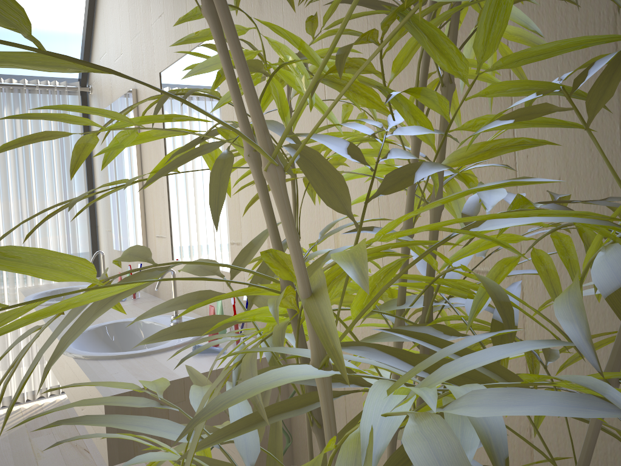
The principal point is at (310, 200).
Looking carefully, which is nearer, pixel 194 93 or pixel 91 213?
pixel 194 93

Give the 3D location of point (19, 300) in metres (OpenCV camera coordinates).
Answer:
(-1.82, 0.62, 3.35)

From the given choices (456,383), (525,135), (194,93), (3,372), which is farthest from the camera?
(3,372)

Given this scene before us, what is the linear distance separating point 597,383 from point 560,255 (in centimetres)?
23

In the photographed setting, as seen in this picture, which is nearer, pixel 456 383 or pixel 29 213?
pixel 456 383

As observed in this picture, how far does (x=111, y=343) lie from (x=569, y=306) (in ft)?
7.01

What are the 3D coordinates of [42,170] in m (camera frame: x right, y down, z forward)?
(-1.75, -0.20, 3.51)

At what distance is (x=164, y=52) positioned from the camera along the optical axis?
239 centimetres

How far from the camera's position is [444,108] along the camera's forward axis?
391mm

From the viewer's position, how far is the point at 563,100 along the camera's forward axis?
84 cm

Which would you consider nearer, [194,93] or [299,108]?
[299,108]

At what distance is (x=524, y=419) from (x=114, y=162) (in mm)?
2771

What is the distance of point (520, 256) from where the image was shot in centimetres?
40

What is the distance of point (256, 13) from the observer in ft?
5.45

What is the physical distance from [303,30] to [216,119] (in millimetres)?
1274

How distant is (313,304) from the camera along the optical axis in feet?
0.86

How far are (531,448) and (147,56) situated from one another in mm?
2325

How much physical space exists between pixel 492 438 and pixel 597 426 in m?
0.16

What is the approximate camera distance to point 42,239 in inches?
139

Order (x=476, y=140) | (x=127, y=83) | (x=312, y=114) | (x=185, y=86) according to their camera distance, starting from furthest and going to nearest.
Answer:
1. (x=127, y=83)
2. (x=185, y=86)
3. (x=312, y=114)
4. (x=476, y=140)

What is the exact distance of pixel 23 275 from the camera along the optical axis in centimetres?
344

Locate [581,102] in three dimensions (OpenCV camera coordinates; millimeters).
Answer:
(413, -149, 819)

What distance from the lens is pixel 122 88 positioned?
3008 mm
